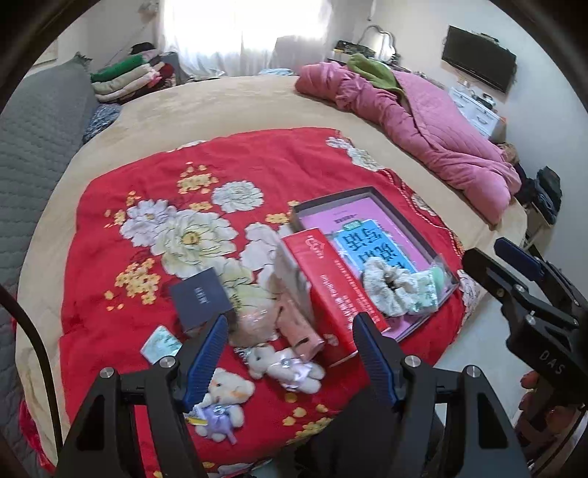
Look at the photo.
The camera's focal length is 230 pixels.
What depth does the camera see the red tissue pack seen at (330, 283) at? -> approx. 0.279 m
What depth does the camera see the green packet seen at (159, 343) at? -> approx. 0.255 m
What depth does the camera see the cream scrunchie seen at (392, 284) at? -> approx. 0.348 m
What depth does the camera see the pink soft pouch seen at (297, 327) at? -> approx. 0.288 m
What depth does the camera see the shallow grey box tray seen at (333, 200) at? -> approx. 0.473 m
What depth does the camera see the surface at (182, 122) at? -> approx. 0.716 m
